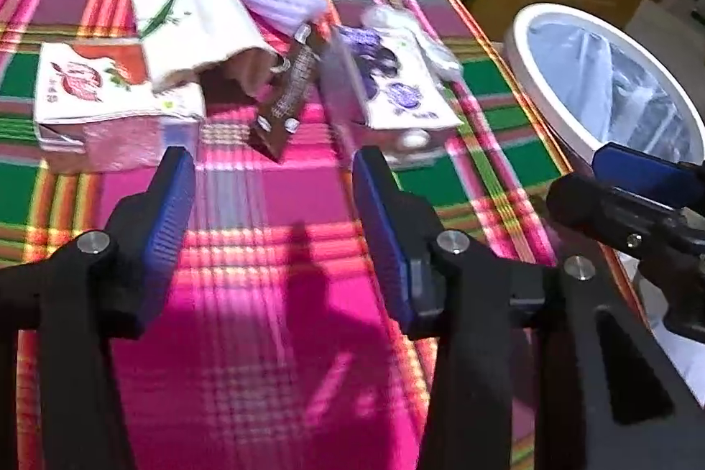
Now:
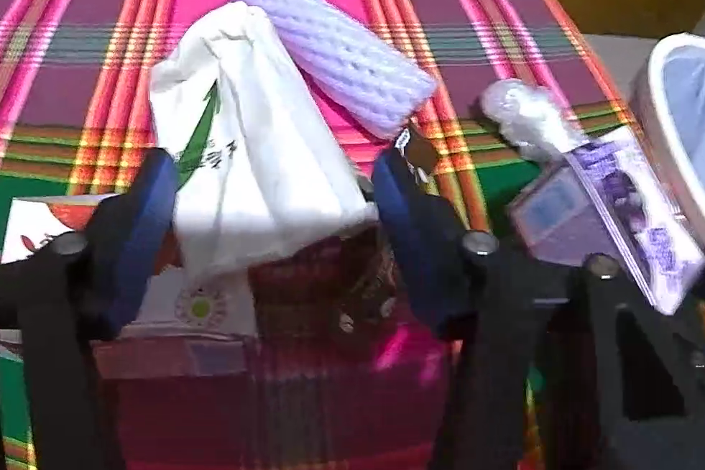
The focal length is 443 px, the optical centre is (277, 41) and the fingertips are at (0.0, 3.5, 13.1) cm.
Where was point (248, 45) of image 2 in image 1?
out of view
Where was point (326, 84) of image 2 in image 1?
[252, 0]
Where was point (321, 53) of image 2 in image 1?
out of view
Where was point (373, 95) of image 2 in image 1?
[282, 4]
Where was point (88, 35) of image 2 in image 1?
out of view
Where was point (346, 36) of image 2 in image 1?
out of view
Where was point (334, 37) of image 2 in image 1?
out of view
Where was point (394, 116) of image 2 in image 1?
[295, 16]
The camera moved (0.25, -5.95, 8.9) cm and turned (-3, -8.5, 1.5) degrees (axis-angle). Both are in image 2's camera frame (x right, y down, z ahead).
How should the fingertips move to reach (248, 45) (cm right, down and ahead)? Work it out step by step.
Same point in image 1: out of view, so can't triangulate
Estimated depth ≈ 13.7 cm
Right of the camera = (x - centre x) × depth / focal length = (248 - 277) × 13.7 / 443 = -0.9 cm
Down from the camera = (y - centre y) × depth / focal length = (45 - 41) × 13.7 / 443 = 0.1 cm
Offset = (right, down, depth) - fingertips = (-0.9, 0.1, 13.7) - (0.0, 3.5, 13.1) = (-0.9, -3.4, 0.6) cm
If I closed now, would that point be between the fingertips? no
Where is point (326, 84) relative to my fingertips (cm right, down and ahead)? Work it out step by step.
Same point in image 1: (252, 0)
Lens distortion: small
With the camera's turn undone = (252, 0) rotated by (3, 8.5, -1.5) degrees = (317, -24)
Disparity in y = -24 - 84 = -108 px
Pixels from centre = -24 - 41 = -65 px
Depth = (focal length × move down - pixels from centre × move ahead) / disparity = (443 × (-5.95) - (-65) × 8.9) / (-108) = (-2635.85 - (-578.5)) / (-108) = -2057.35 / (-108) = 19.0 cm
Right of the camera = (x - centre x) × depth / focal length = (326 - 277) × 19.0 / 443 = 2.1 cm
Down from the camera = (y - centre y) × depth / focal length = (84 - 41) × 19.0 / 443 = 1.8 cm
Offset = (right, down, depth) - fingertips = (2.1, 1.8, 19.0) - (0.0, 3.5, 13.1) = (2.1, -1.7, 5.9) cm
If I closed now, would that point be between the fingertips? no
